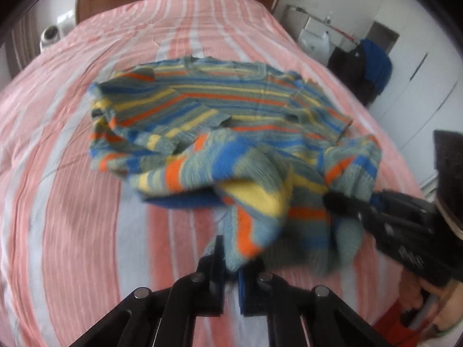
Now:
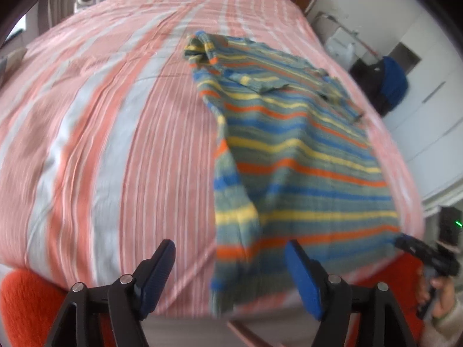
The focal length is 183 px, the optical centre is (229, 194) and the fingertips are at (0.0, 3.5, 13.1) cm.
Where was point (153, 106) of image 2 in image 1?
[50, 227]
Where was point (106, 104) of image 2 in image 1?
[20, 223]
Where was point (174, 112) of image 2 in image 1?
[66, 232]
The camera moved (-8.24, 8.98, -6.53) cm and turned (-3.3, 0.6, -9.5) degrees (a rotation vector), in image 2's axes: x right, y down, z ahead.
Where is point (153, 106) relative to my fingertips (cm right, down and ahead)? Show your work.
Match in image 1: (50, 227)
Lens distortion: too large to triangulate
Depth by eye ≈ 16.9 cm
Right of the camera ≈ -8.1 cm
Down from the camera ≈ -9.5 cm
From the fingertips = (right, down, depth) - fingertips = (-8.1, -9.5, 16.9) - (0.0, 3.5, 13.1) = (-8.1, -13.0, 3.8) cm
Would closing now pinch that exact spot? no
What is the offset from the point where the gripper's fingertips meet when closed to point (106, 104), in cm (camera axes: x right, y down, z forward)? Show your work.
Match in image 1: (20, 223)
Lens distortion: too large to triangulate
Depth by eye ≈ 15.5 cm
Right of the camera ≈ -14.1 cm
Down from the camera ≈ -10.4 cm
From the fingertips = (right, down, depth) - fingertips = (-14.1, -10.4, 15.5) - (0.0, 3.5, 13.1) = (-14.1, -13.9, 2.4) cm
Would closing now pinch that exact spot? no
